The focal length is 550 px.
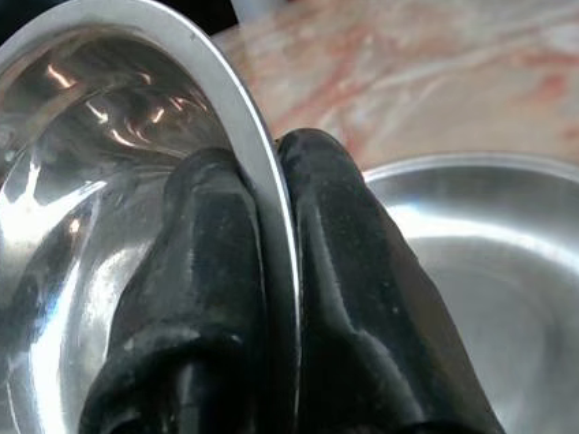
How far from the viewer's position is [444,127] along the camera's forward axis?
16.01 inches

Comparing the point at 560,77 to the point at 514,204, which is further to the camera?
the point at 560,77

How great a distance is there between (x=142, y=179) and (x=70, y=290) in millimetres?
41

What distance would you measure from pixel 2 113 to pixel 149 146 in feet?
0.14

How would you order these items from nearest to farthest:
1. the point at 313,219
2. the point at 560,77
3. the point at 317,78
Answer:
the point at 313,219
the point at 560,77
the point at 317,78

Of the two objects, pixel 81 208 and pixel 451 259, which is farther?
pixel 451 259

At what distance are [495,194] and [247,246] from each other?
21.9 cm

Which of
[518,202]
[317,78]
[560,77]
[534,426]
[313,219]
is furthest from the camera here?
[317,78]

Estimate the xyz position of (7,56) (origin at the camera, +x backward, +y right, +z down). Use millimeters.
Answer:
(-125, -67, -38)

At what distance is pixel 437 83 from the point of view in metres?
0.47

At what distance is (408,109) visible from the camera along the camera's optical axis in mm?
446

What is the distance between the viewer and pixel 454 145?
38.2cm

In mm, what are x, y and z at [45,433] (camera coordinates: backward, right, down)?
(-144, -66, 58)

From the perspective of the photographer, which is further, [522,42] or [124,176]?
[522,42]

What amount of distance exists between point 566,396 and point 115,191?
16.0 cm

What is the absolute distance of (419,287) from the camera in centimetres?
6.4

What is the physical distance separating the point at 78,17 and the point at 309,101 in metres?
0.43

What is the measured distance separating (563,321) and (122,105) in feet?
0.58

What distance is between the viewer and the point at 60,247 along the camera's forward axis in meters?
0.15

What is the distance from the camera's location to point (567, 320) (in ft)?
0.70

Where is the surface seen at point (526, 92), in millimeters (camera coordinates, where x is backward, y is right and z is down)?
(-412, 170, -90)

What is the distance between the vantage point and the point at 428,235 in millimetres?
272

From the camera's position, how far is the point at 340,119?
475mm
